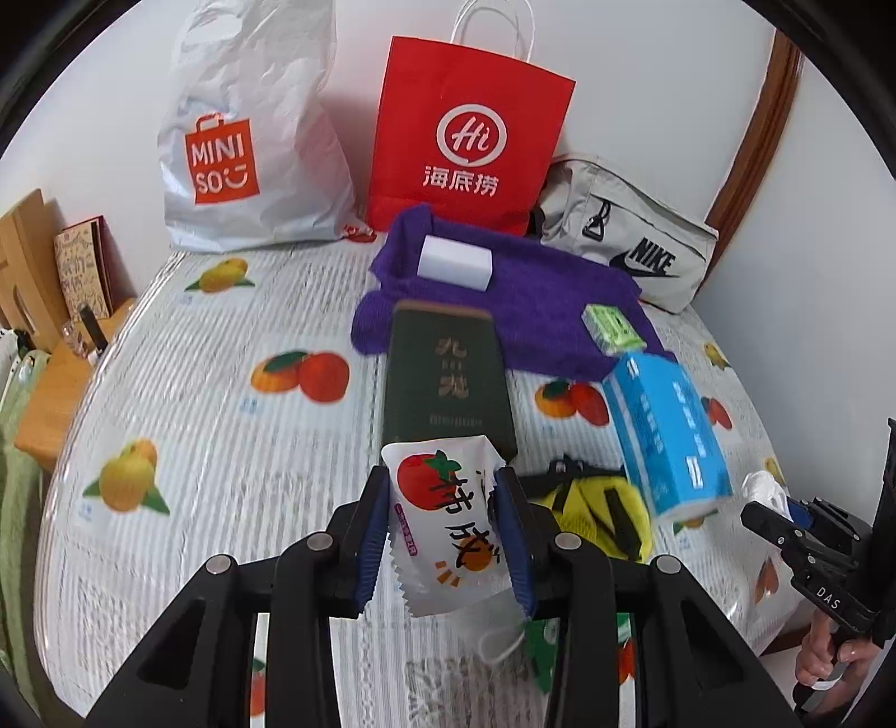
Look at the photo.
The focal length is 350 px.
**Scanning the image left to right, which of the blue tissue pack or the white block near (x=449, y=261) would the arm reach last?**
the blue tissue pack

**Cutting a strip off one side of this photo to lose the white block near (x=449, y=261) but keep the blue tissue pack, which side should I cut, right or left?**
left

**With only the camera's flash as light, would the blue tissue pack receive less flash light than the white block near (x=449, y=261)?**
no

